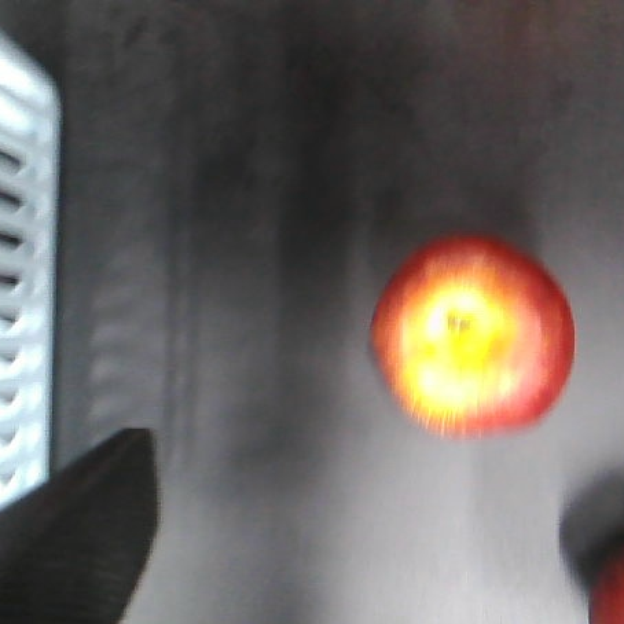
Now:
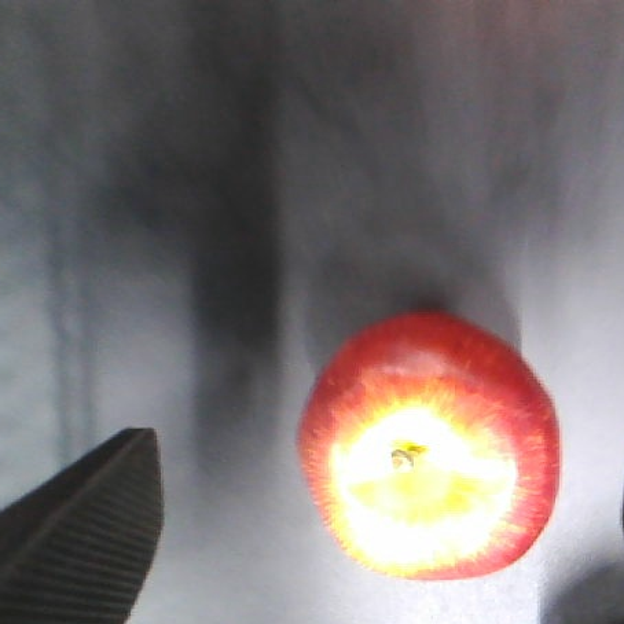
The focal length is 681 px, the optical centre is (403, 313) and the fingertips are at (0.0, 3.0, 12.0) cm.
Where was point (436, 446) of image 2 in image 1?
[480, 316]
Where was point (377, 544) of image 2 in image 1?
[434, 388]
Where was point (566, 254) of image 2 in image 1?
[578, 212]
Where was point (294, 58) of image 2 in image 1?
[366, 63]
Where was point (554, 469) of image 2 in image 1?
[568, 342]
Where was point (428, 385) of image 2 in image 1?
[475, 268]
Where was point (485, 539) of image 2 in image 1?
[517, 386]
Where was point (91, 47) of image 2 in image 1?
[211, 51]
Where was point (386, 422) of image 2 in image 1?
[443, 296]
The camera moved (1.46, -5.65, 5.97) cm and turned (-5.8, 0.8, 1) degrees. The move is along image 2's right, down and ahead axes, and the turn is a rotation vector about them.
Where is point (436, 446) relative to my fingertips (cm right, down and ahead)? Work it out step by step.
Match in image 1: (480, 316)
Lens distortion: small
Corrected for the turn = (480, 316) rotated by (5.8, -0.8, -1) degrees = (470, 246)
Parallax in y = 246 - 446 = -200 px
Pixels from centre = 246 - 313 = -67 px
Depth = (focal length × move down - pixels from centre × move ahead) / parallax = (681 × (-5.65) - (-67) × 5.97) / (-200) = (-3847.65 - (-399.99)) / (-200) = -3447.66 / (-200) = 17.2 cm
Right of the camera = (x - centre x) × depth / focal length = (436 - 403) × 17.2 / 681 = 0.8 cm
Down from the camera = (y - centre y) × depth / focal length = (446 - 313) × 17.2 / 681 = 3.4 cm
Offset = (right, down, depth) - fingertips = (0.8, 3.4, 17.2) - (0.0, 3.0, 12.0) = (0.8, 0.4, 5.2) cm
If I closed now, would that point be between the fingertips? no
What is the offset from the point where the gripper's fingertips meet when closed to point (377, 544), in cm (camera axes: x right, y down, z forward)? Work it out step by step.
Match in image 1: (434, 388)
Lens distortion: small
Corrected for the turn = (434, 388) rotated by (5.8, -0.8, -1) degrees = (425, 318)
Parallax in y = 318 - 544 = -226 px
Pixels from centre = 318 - 313 = 5 px
Depth = (focal length × move down - pixels from centre × move ahead) / parallax = (681 × (-5.65) - 5 × 5.97) / (-226) = (-3847.65 - 29.85) / (-226) = -3877.5 / (-226) = 17.2 cm
Right of the camera = (x - centre x) × depth / focal length = (377 - 403) × 17.2 / 681 = -0.7 cm
Down from the camera = (y - centre y) × depth / focal length = (544 - 313) × 17.2 / 681 = 5.8 cm
Offset = (right, down, depth) - fingertips = (-0.7, 5.8, 17.2) - (0.0, 3.0, 12.0) = (-0.7, 2.8, 5.2) cm
If I closed now, would that point be between the fingertips? no
